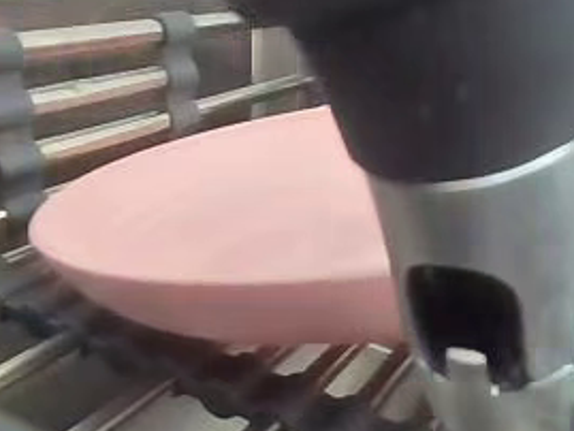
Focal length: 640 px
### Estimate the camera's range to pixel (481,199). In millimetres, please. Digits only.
70

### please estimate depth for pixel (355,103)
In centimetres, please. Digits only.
6.8

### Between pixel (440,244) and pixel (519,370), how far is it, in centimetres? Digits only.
2.4

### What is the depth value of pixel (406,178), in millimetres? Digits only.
71

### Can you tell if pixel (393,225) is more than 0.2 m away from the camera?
No.

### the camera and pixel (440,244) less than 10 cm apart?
Yes.

